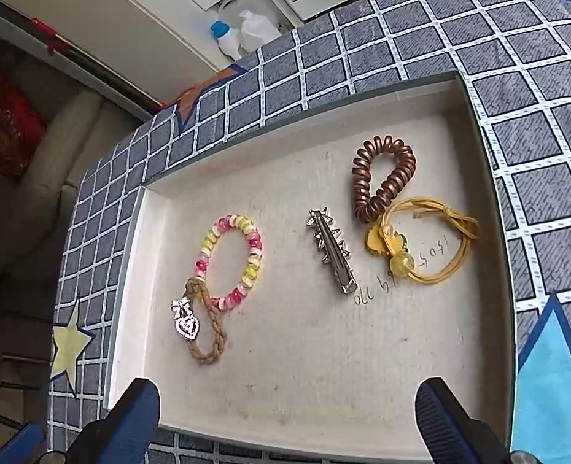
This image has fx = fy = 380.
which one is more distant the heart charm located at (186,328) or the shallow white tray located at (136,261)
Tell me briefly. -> The shallow white tray is the farther one.
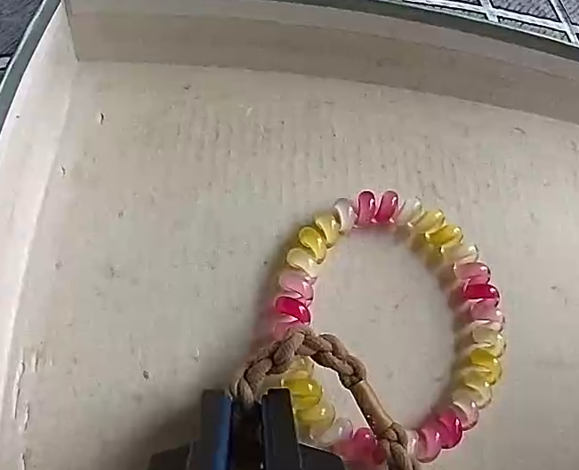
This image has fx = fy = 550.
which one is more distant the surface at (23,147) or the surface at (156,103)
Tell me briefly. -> The surface at (156,103) is the farther one.
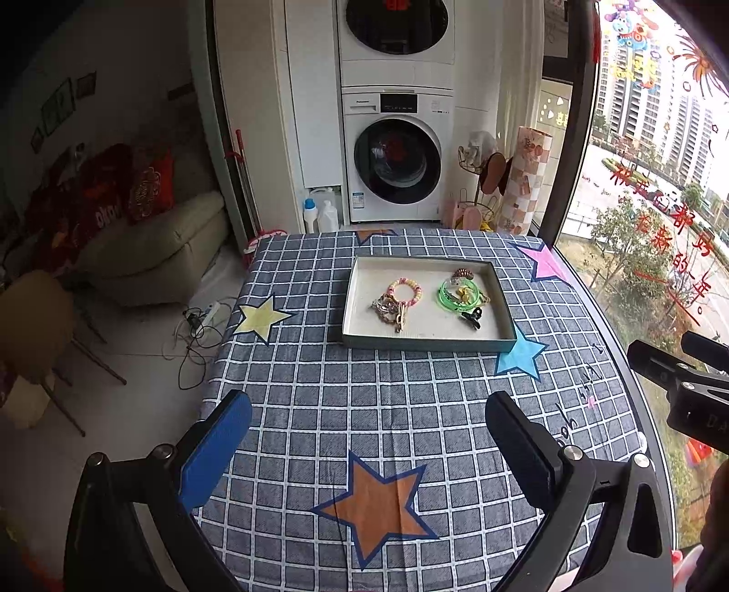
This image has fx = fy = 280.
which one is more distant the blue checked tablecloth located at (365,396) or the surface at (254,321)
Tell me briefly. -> The surface at (254,321) is the farther one.
